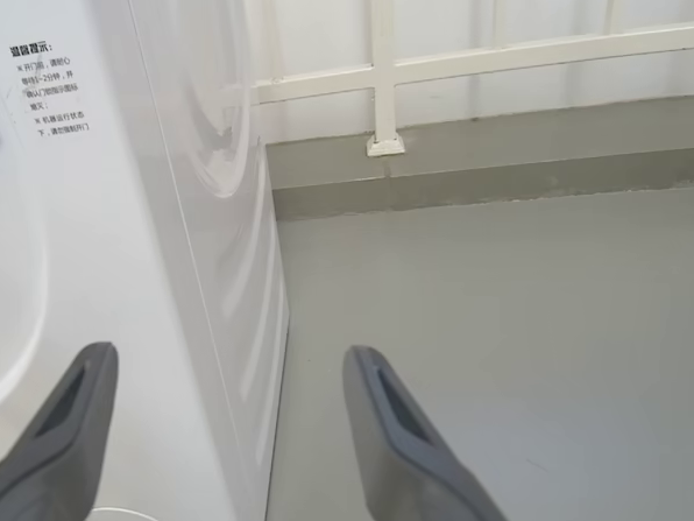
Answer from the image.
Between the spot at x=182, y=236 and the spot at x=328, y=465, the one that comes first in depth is the spot at x=182, y=236.
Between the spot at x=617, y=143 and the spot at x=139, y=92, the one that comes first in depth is the spot at x=139, y=92.
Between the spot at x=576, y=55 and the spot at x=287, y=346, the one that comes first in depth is the spot at x=287, y=346.
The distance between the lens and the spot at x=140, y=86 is 297 mm.
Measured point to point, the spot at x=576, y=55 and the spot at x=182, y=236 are 982 mm apart.
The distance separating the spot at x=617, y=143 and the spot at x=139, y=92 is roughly 1038 mm.
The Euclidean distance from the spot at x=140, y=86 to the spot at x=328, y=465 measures 485 mm.
